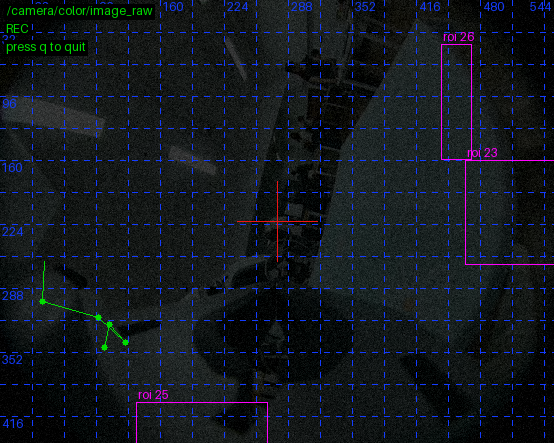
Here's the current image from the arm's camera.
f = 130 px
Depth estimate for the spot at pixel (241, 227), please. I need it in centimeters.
416 centimetres.
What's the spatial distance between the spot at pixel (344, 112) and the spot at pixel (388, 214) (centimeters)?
559 centimetres.
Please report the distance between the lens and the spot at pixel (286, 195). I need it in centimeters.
592 centimetres.
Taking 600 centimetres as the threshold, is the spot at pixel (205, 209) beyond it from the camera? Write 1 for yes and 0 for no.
0
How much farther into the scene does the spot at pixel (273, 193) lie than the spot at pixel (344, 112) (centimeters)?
241 centimetres.
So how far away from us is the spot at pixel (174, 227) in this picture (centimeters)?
298 centimetres.
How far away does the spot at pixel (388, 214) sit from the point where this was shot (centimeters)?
24 centimetres.
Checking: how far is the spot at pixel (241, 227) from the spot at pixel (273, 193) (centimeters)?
256 centimetres.
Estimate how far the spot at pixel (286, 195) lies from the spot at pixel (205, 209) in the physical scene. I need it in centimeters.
350 centimetres.
